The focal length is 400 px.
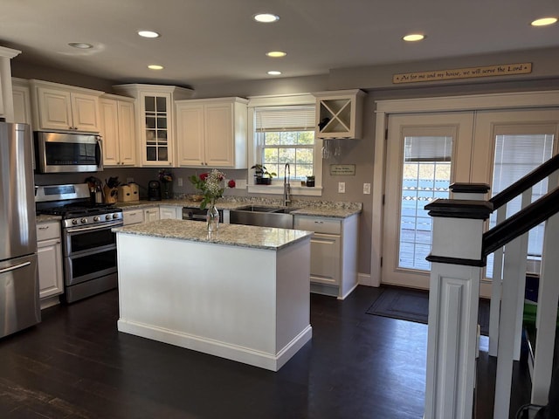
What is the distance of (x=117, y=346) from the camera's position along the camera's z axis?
3211mm

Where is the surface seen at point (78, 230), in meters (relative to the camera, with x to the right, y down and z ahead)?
(-2.09, 0.22, 4.18)

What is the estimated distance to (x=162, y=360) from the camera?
9.85 feet

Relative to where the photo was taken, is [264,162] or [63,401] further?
[264,162]

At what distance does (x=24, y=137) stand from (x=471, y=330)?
143 inches

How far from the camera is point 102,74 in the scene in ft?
16.3

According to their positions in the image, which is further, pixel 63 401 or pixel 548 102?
pixel 548 102

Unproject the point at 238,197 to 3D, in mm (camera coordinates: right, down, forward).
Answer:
(-573, -163, 5570)

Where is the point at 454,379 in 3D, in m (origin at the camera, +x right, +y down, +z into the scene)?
(0.53, 0.52, 1.23)

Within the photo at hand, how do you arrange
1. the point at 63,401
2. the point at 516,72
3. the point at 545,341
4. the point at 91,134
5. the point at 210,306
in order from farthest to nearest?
1. the point at 91,134
2. the point at 516,72
3. the point at 210,306
4. the point at 63,401
5. the point at 545,341

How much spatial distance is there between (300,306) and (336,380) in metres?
0.64

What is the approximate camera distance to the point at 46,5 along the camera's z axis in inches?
106

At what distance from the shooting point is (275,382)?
107 inches

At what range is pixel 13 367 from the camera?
290 cm

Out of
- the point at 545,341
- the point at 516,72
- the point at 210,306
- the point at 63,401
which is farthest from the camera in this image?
the point at 516,72

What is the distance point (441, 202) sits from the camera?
3.94 ft

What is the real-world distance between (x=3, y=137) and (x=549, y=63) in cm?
474

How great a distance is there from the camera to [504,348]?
120 cm

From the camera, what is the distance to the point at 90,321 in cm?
372

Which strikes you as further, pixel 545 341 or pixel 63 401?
pixel 63 401

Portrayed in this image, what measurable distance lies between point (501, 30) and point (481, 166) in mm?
1475

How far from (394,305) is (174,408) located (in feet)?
8.29

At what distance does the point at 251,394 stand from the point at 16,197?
251cm
